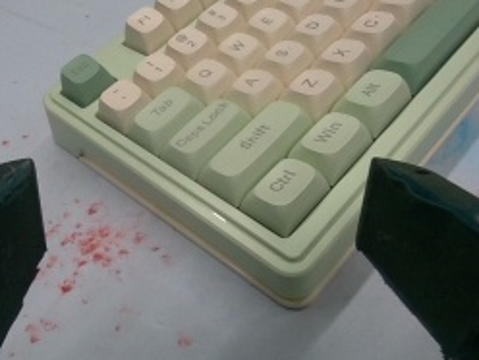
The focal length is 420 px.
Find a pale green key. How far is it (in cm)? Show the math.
Location: (288, 192)
Opposite edges: (262, 222), (310, 167)
Size in the image = √((310 - 262)² + (222 - 167)²) = 73 px
Actual size ≈ 2.2 cm
Distance = focal length · actual size / size in the image = 420 · 2.2 / 73 = 12.7 cm
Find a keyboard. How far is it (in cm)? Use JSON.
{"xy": [265, 80], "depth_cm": 15.2}
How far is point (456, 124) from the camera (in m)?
0.15
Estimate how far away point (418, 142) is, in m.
0.13
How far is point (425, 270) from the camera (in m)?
0.08
